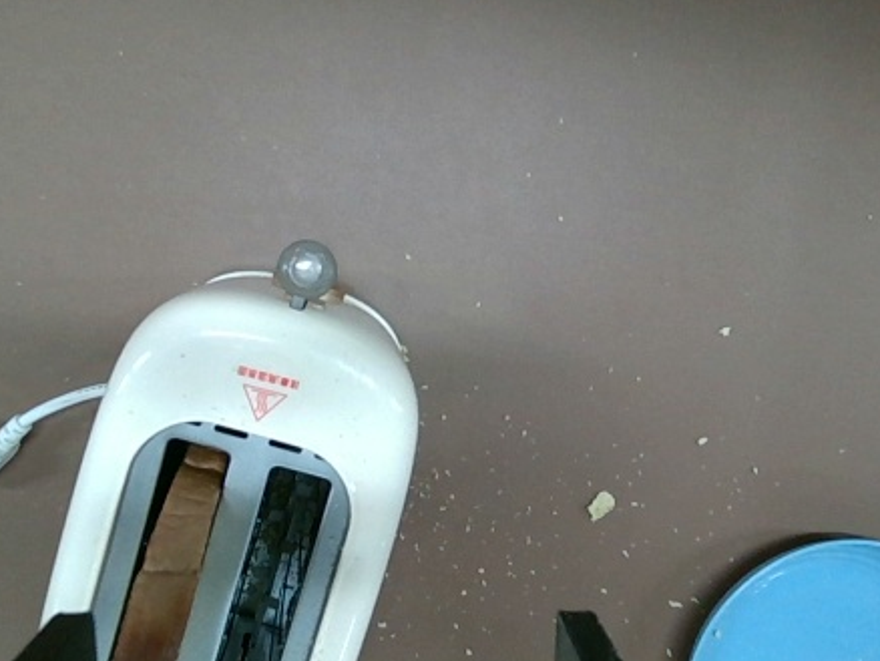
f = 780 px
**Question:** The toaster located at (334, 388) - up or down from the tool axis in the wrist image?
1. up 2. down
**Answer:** 1

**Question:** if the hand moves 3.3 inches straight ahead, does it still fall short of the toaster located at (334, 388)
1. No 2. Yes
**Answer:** 2

